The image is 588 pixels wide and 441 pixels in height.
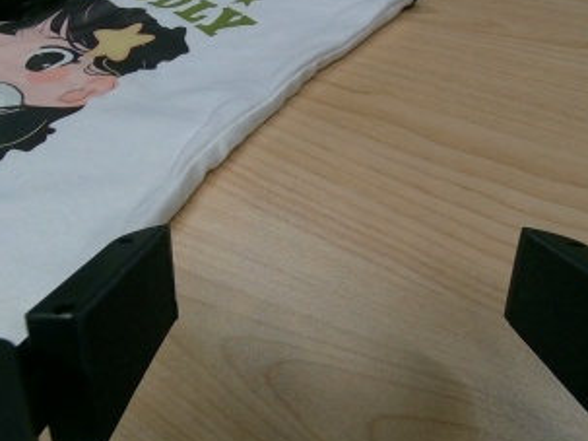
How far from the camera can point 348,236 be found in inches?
5.60

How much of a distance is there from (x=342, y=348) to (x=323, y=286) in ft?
0.067

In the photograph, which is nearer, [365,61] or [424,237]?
[424,237]

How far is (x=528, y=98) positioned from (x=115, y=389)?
19.9 centimetres

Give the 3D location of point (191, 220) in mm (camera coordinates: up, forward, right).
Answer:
(0, 148, -36)

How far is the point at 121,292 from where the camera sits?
7.1 centimetres

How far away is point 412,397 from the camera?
0.108 m

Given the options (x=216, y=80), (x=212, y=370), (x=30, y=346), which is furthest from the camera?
(x=216, y=80)

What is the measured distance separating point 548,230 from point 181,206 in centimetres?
12.8

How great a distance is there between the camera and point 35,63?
209 millimetres

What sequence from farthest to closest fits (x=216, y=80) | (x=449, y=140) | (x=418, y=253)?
(x=216, y=80) > (x=449, y=140) > (x=418, y=253)

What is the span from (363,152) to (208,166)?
0.061 metres

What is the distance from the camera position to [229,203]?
0.502 ft

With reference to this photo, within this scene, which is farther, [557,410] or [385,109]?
[385,109]

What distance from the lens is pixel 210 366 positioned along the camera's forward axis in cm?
11.5

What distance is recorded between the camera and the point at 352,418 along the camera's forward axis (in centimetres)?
10.6

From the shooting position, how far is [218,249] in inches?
5.52

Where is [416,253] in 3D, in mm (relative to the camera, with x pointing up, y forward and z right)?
(-11, 137, 40)

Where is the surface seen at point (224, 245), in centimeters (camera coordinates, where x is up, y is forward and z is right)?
(-0.8, 14.1, -2.3)

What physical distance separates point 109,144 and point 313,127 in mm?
82

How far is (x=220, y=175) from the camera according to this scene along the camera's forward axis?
162 millimetres

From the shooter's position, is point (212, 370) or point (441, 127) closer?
point (212, 370)

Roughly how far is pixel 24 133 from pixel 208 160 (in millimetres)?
80
